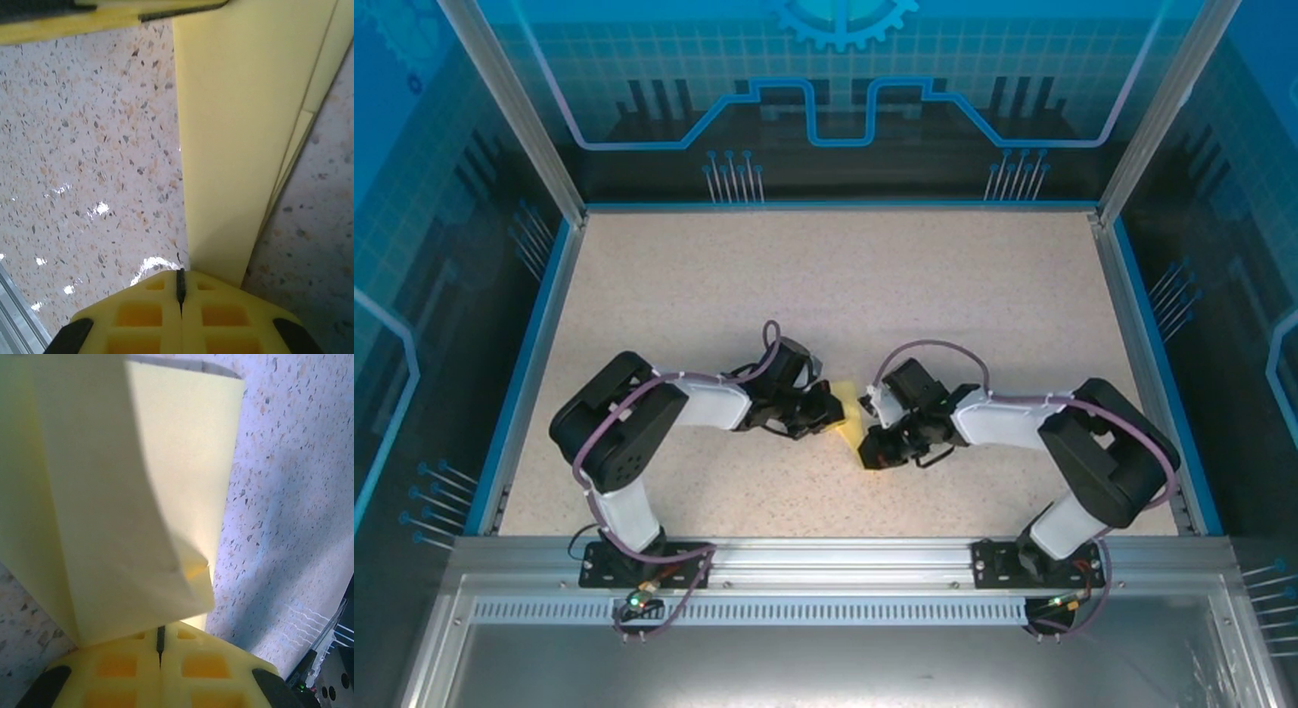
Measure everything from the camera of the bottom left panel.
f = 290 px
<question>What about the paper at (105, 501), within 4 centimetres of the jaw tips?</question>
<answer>no</answer>
